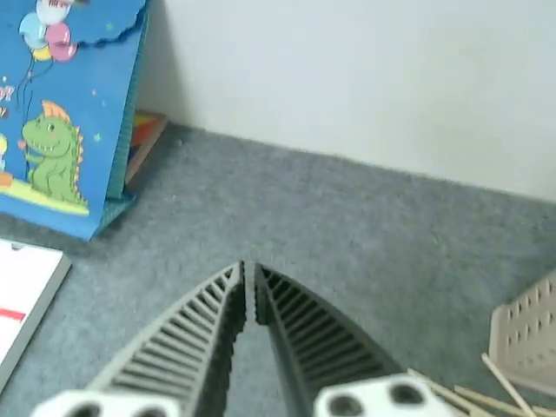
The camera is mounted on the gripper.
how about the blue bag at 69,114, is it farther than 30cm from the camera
yes
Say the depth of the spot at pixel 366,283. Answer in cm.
40.3cm
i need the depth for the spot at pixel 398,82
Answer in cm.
37.6cm
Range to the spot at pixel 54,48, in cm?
43.2cm
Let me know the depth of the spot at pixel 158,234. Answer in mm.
436mm
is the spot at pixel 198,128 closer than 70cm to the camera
yes
